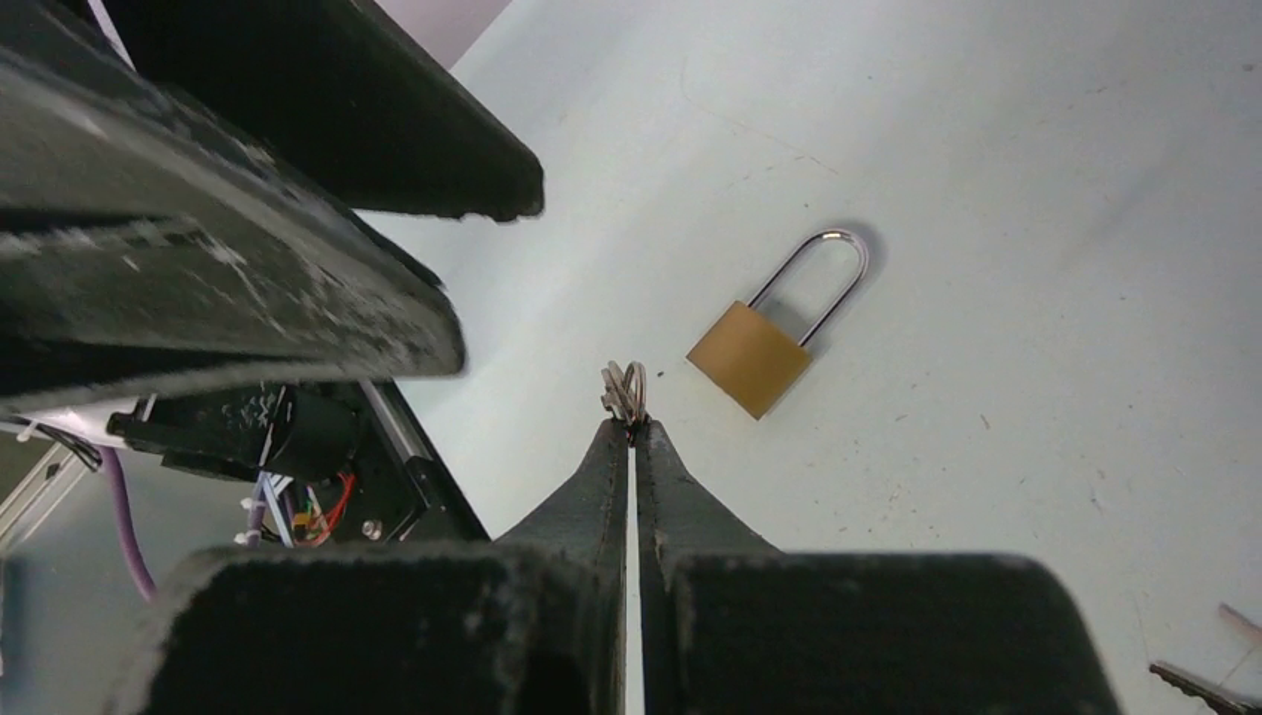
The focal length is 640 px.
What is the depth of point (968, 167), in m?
0.349
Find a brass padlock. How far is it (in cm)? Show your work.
Position in the image: (747, 356)
Edges: (722, 388), (859, 237)
Apparent span = √((859 − 722)² + (388 − 237)²) = 204 px
Real span ≈ 11.7 cm
Distance from the camera = focal length × real span ÷ apparent span = 640 × 11.7 ÷ 204 = 36.7 cm
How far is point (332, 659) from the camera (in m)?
0.031
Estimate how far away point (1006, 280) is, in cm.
32.0
